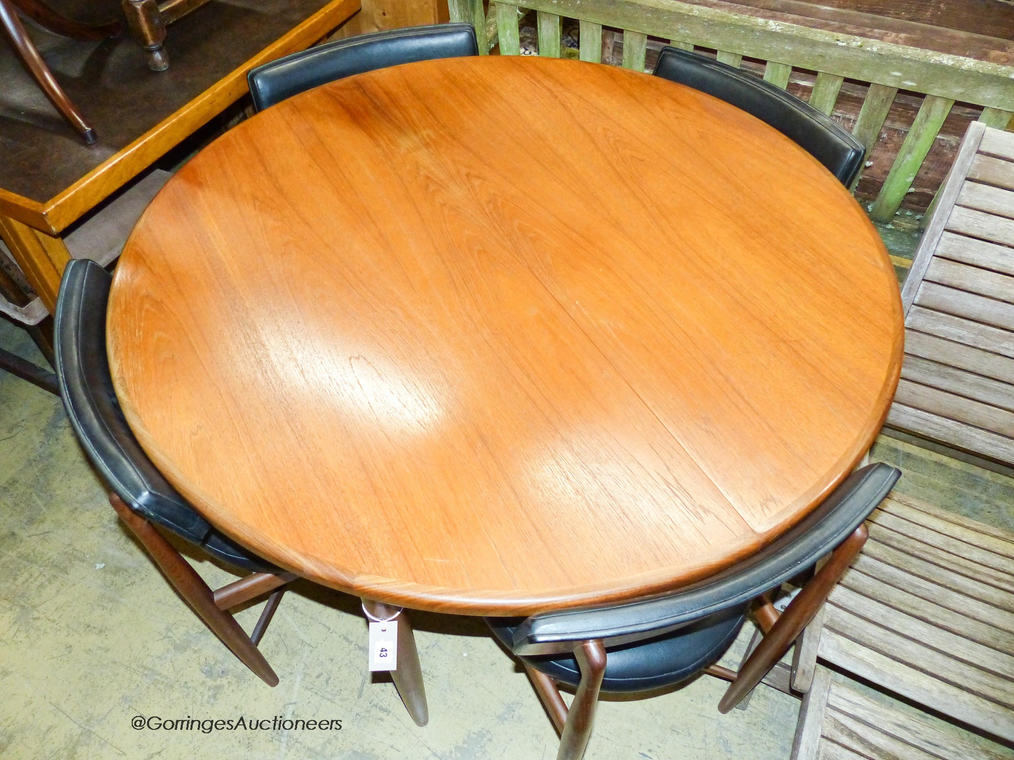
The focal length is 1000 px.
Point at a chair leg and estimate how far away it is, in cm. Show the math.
Position in the image: (195, 591)
Edges: (112, 496), (276, 684)
Size in pixels = √((276 − 112)² + (684 − 496)²) = 249 px
Real size ≈ 40.3 cm
Depth = focal length × real size / size in pixels = 1000 × 40.3 / 249 = 161.8 cm
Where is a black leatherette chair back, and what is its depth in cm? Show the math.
Position in the image: (690, 609)
Edges: (538, 670), (897, 478)
Size in pixels = √((897 − 538)² + (670 − 478)²) = 407 px
Real size ≈ 52.0 cm
Depth = focal length × real size / size in pixels = 1000 × 52.0 / 407 = 127.8 cm
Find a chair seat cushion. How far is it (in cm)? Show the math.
Position in the image: (644, 655)
Edges: (508, 648), (731, 642)
Size in pixels = √((731 − 508)² + (648 − 642)²) = 223 px
Real size ≈ 34.4 cm
Depth = focal length × real size / size in pixels = 1000 × 34.4 / 223 = 154.3 cm
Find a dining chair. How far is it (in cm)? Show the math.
Position in the image: (145, 478)
Edges: (63, 275), (270, 685)
Size in pixels = √((270 − 63)² + (685 − 275)²) = 459 px
Real size ≈ 66.9 cm
Depth = focal length × real size / size in pixels = 1000 × 66.9 / 459 = 145.8 cm
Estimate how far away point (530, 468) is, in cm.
139.1
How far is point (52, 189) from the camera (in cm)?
200.1
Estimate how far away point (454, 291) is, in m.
1.607
